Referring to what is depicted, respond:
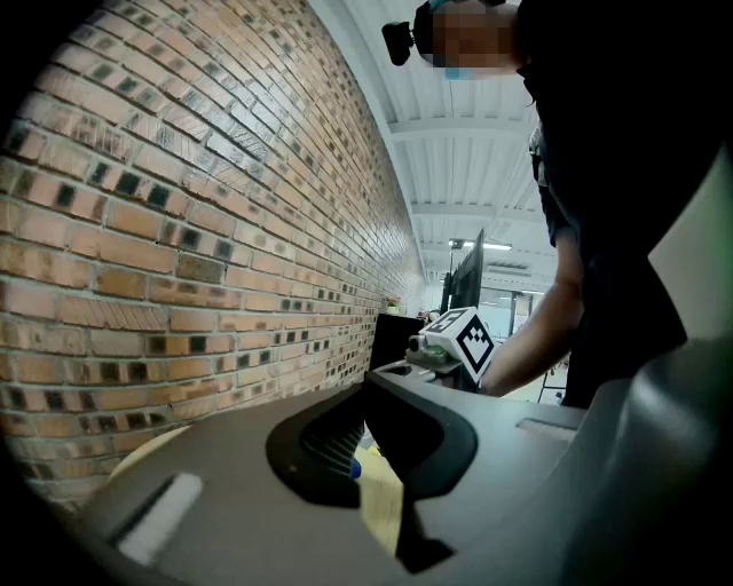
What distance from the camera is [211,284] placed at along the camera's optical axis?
0.339 meters

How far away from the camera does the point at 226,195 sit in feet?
1.087

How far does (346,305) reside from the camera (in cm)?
102.4

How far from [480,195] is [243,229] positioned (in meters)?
3.341

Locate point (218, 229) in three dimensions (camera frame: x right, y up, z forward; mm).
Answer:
(-368, 151, 334)

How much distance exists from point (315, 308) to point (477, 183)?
9.695 ft

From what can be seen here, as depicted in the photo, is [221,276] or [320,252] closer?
[221,276]

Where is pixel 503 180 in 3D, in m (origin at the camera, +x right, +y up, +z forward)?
(2.024, 1.652, 1.920)

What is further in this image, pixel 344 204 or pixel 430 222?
pixel 430 222

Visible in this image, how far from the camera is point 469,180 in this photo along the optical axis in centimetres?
213.5

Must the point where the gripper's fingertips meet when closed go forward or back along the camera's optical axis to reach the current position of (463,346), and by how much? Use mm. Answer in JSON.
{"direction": "forward", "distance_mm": 60}

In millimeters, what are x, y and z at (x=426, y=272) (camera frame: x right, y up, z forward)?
(1535, 462, 4347)

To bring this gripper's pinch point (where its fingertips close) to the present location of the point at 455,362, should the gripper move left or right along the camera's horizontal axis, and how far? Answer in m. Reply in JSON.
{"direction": "right", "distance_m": 0.089}

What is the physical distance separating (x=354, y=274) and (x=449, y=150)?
2083 millimetres

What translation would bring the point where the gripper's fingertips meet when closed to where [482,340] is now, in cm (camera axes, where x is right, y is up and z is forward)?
(13.0, -0.7, 7.1)

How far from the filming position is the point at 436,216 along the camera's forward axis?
2.985 meters

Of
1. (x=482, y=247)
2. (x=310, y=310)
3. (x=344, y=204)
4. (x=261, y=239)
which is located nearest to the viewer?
(x=261, y=239)

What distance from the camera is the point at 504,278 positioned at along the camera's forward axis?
410.1cm

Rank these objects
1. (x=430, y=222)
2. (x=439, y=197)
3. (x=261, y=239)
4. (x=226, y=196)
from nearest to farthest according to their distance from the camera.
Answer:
(x=226, y=196)
(x=261, y=239)
(x=439, y=197)
(x=430, y=222)

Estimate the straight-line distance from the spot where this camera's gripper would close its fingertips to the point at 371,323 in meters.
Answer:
1.406

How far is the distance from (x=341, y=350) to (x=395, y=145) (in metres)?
2.345

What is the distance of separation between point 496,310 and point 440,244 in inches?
91.94

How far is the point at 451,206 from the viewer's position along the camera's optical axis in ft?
9.201

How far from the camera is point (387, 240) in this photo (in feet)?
5.419

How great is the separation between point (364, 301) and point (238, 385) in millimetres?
970

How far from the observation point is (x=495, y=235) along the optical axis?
333.5cm

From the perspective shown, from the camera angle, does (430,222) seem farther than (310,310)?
Yes
